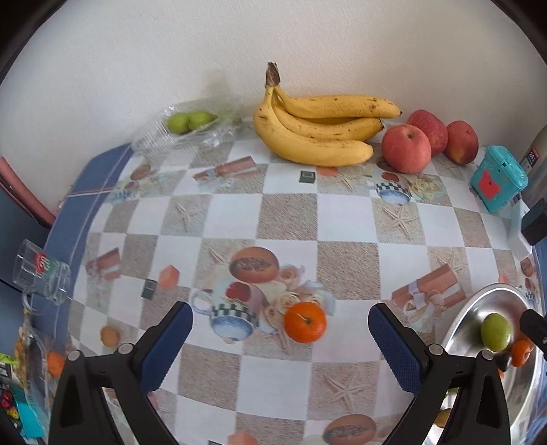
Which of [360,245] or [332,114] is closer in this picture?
[360,245]

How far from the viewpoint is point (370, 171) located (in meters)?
0.270

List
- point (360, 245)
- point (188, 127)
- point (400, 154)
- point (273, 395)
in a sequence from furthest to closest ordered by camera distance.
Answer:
point (188, 127), point (400, 154), point (360, 245), point (273, 395)

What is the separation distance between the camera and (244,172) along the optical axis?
292 mm

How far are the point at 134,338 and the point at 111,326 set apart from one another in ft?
0.159

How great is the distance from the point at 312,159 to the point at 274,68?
143 millimetres

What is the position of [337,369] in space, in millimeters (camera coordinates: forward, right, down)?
(155, 58, 133)

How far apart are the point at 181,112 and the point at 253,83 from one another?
0.152m

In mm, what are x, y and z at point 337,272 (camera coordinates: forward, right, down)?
(204, 64, 50)

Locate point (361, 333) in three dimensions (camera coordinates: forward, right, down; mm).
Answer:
(170, 83, 103)

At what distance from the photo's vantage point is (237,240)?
237mm

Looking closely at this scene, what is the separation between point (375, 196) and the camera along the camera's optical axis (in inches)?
9.56

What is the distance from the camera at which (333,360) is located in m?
0.160

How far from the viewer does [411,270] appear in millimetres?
191

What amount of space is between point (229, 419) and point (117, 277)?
0.231 meters

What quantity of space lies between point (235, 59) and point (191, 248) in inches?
12.55

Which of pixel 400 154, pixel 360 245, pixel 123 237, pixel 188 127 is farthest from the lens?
pixel 188 127

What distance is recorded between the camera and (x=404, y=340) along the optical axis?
2.58 inches

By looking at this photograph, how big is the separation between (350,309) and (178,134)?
407mm

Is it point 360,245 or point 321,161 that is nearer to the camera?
point 360,245

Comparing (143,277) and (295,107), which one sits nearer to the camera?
(143,277)

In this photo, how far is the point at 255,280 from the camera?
0.212 metres

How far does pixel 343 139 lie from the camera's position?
26.7 centimetres
